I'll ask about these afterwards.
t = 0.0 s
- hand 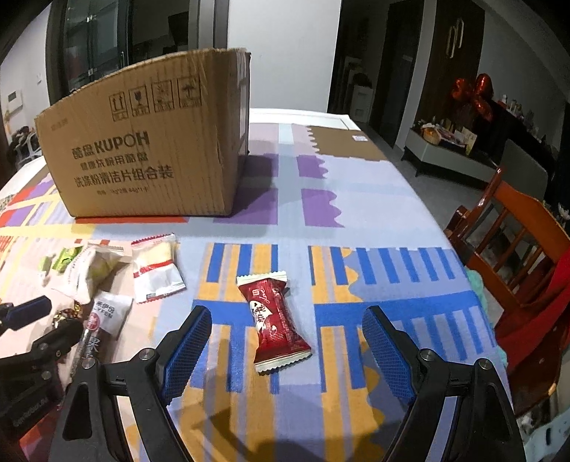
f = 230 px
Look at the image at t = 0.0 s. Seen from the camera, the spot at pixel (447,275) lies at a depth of 176 mm.
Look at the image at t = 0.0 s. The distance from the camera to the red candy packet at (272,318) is 126 mm.
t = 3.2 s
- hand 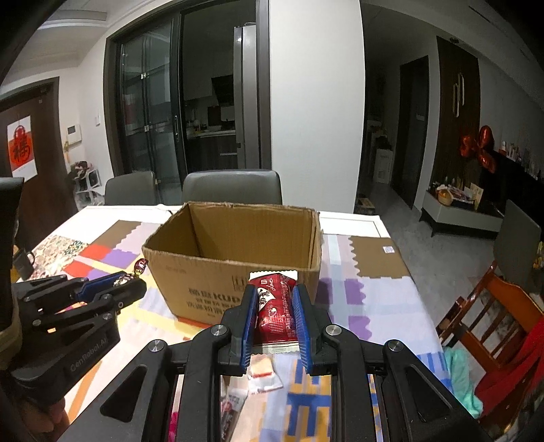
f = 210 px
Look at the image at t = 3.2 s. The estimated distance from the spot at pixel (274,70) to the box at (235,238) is 1197 mm.
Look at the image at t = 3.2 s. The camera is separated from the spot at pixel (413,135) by 2225 mm.
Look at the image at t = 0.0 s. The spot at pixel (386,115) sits 2556 mm from the camera.
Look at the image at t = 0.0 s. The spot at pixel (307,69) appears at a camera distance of 1039 mm.
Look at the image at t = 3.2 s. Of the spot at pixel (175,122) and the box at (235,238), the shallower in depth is the box at (235,238).
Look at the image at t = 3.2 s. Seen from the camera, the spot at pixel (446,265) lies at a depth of 1422 mm.
